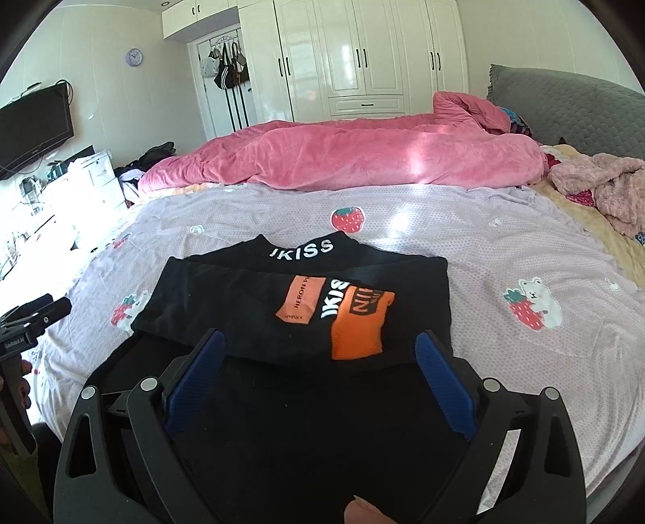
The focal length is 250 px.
- Depth estimate for pixel (381, 273), please. Reply in plain English.
- Estimated at 29.2 cm.
- What's the 3D distance pixel (162, 125) to pixel (367, 374)? Reply in plain English.
- It's about 304.6 cm.
- Which is closer: pixel (330, 387), pixel (222, 240)? Reply in plain English.
- The closer one is pixel (330, 387).
- Find the real distance, not the image one, between pixel (330, 387) and pixel (481, 119). Reply in plain English.
- Approximately 124.1 cm.
- How much farther than pixel (372, 441) is pixel (367, 374) from the camera? Reply in plain English.
- The gap is 4.9 cm.
- Tell which is farther away: pixel (162, 125) or pixel (481, 119). Reply in plain English.
- Pixel (162, 125).
